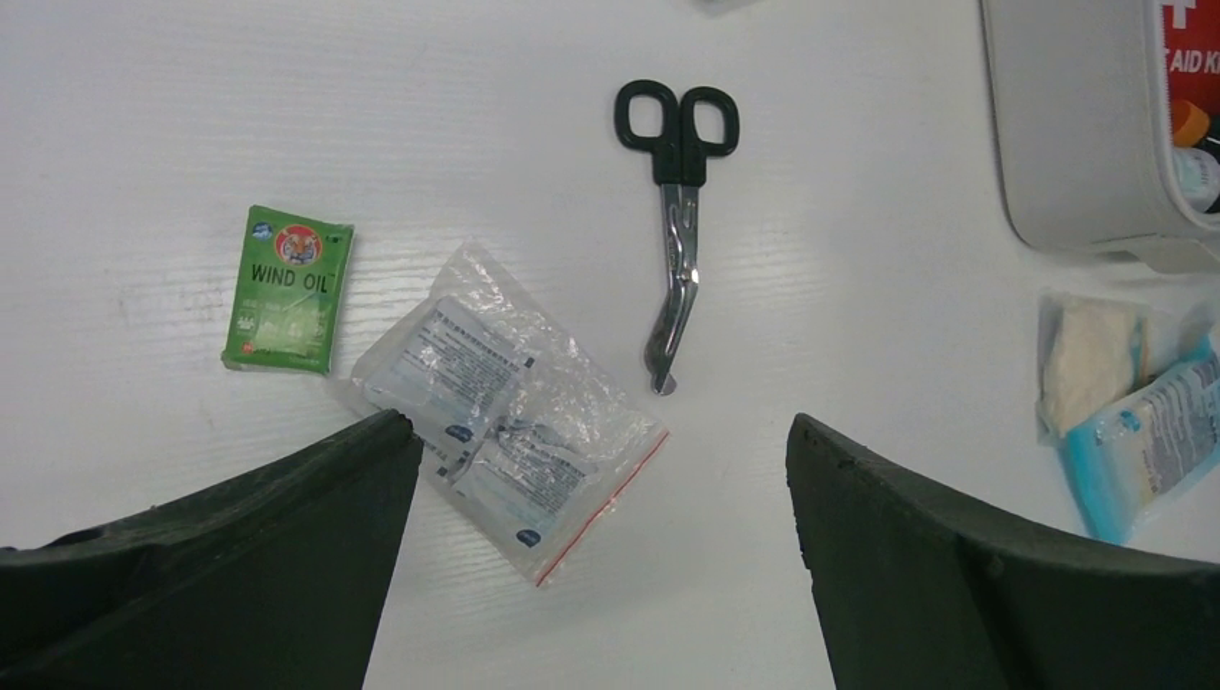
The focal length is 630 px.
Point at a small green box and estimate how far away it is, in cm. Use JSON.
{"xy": [298, 247], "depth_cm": 22.4}
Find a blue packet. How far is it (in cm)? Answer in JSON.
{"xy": [1141, 452], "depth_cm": 38.0}
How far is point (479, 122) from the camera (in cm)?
26.4
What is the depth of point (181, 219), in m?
0.23
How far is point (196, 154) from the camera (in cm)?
22.9
